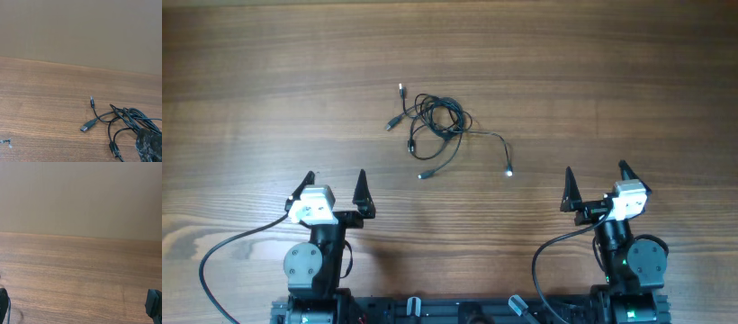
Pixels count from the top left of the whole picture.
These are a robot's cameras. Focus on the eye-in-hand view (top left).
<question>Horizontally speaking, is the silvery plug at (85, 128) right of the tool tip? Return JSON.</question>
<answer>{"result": true}</answer>
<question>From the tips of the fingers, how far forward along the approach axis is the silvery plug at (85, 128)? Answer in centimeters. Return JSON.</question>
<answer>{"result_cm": 17.3}</answer>
